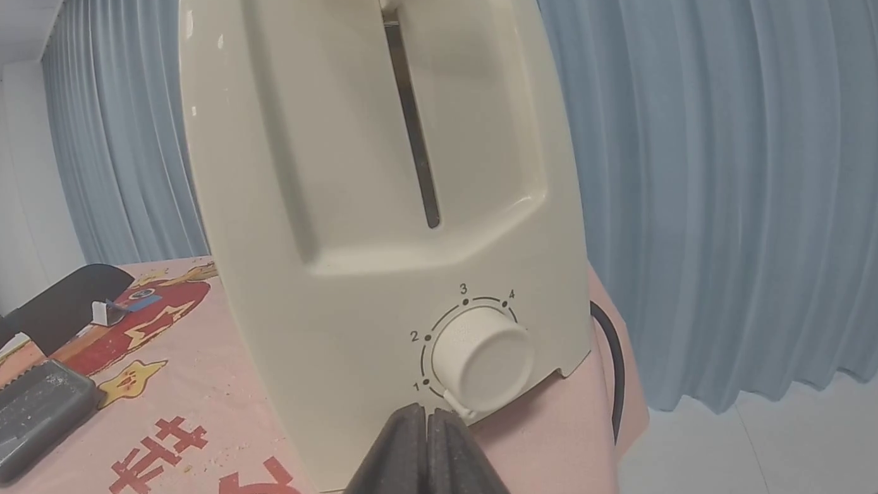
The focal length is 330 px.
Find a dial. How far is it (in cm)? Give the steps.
Location: (482, 356)
Opposite edges: (439, 381), (529, 335)
Size in the image = sqrt((529 - 439)**2 + (381 - 335)**2) = 101 px
Real size ~ 3.0 cm
Depth = focal length * real size / size in the image = 330 * 3.0 / 101 = 9.8 cm
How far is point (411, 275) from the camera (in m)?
0.088
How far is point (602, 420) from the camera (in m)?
0.108
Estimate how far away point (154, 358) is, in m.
0.196
